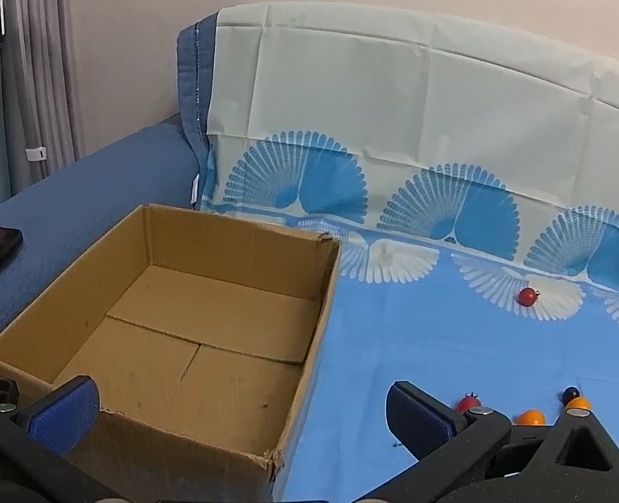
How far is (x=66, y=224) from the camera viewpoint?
502 mm

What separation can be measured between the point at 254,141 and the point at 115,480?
2.061ft

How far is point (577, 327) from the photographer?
0.647 metres

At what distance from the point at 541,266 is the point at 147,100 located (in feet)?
3.239

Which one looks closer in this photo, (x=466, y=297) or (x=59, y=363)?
(x=59, y=363)

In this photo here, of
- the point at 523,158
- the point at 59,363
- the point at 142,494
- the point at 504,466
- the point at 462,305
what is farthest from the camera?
the point at 523,158

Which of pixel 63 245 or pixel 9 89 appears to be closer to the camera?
pixel 63 245

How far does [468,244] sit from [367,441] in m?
0.473

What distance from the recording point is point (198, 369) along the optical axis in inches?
18.96

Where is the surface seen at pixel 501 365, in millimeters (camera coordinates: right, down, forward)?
(275, 154, 569)

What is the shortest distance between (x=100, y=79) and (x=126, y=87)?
8.5 cm

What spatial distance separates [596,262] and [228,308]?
0.710 m

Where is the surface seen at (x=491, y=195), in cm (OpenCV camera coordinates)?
(33.7, -10.5, 76.2)

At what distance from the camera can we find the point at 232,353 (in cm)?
51.1

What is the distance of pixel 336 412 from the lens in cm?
48.5

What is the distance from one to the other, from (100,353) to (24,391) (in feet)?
0.542

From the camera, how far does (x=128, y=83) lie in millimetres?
1018

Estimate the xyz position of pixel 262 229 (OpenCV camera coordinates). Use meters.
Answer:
(-0.061, -0.029, 0.578)

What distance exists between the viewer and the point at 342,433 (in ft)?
1.509

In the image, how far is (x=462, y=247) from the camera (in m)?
0.804

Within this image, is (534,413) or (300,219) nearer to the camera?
(534,413)

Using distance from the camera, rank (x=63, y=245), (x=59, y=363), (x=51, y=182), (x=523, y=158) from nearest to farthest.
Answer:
(x=59, y=363), (x=63, y=245), (x=51, y=182), (x=523, y=158)

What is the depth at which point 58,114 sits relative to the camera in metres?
0.989
